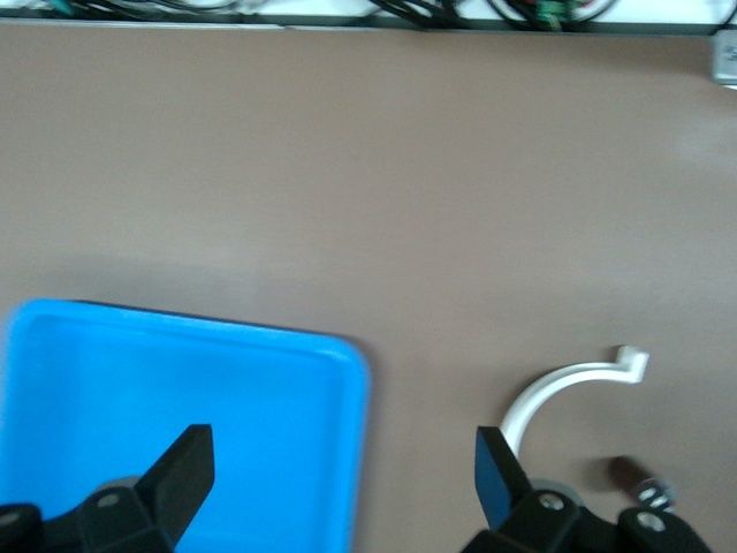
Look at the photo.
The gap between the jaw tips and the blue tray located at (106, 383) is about 343 mm.
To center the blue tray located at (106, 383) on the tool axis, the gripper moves 237 mm left and 54 mm down.
